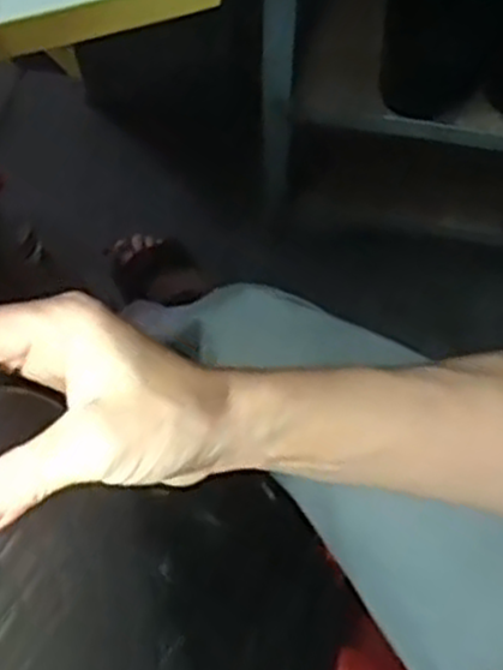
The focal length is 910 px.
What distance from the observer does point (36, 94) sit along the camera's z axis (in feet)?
4.222

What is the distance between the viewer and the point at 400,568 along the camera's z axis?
620mm

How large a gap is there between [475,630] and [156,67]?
86.7 centimetres

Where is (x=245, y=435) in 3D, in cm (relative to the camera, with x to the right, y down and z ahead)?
(-0.3, 3.8, 37.7)

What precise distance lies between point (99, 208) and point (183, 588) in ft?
2.221

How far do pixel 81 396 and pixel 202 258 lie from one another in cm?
108.5

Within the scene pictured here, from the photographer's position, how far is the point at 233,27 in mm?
1141

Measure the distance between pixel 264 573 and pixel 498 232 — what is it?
0.466 m

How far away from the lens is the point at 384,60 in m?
0.887

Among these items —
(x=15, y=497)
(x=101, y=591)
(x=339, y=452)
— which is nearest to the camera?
(x=15, y=497)

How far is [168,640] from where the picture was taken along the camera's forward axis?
0.906 m

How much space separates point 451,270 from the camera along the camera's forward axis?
1140mm

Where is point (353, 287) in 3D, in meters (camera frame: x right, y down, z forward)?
(0.127, -0.063, 1.166)

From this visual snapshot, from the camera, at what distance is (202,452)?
0.364 metres

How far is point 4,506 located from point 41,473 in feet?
0.056

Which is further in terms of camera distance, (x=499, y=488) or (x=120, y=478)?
(x=499, y=488)

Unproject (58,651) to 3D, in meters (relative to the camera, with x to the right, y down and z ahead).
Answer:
(-0.177, 0.280, 0.870)

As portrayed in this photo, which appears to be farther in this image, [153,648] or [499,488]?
[153,648]

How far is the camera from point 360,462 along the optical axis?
1.306 ft

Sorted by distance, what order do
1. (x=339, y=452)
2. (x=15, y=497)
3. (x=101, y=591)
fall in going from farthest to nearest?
(x=101, y=591) → (x=339, y=452) → (x=15, y=497)

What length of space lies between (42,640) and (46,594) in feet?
0.123

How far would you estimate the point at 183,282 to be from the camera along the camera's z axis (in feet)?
3.555
